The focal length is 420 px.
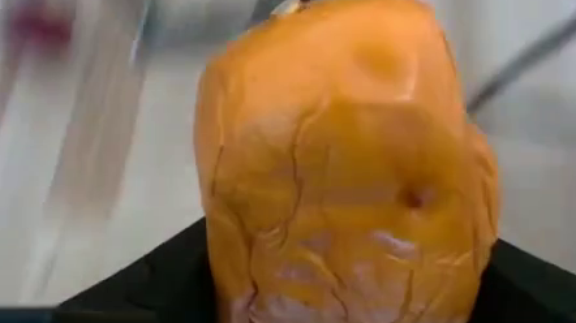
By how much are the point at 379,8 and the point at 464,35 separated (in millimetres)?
378

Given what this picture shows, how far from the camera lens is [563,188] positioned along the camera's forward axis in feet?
1.21

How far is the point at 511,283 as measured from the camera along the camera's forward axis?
0.224ft

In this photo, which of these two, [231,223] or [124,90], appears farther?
[124,90]

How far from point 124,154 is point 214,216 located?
0.844 feet

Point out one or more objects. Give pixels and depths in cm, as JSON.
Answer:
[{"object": "orange fruit", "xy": [342, 190], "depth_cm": 6.6}]

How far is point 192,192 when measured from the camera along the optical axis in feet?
1.00

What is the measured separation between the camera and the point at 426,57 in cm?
6.6

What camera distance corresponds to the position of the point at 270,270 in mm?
70

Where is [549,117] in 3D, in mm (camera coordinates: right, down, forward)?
(242, -41, 390)

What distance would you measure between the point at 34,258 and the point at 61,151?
2.89 inches

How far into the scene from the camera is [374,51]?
65 millimetres

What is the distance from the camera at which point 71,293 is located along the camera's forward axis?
271 millimetres

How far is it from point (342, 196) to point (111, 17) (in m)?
0.33

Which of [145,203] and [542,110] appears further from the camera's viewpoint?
[542,110]

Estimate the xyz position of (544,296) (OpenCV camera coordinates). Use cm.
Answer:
(3.8, 2.0, 6.3)

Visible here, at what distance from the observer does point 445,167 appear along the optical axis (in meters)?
0.07

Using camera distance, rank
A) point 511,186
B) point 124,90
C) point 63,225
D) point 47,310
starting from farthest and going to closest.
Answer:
point 511,186 > point 124,90 > point 63,225 > point 47,310
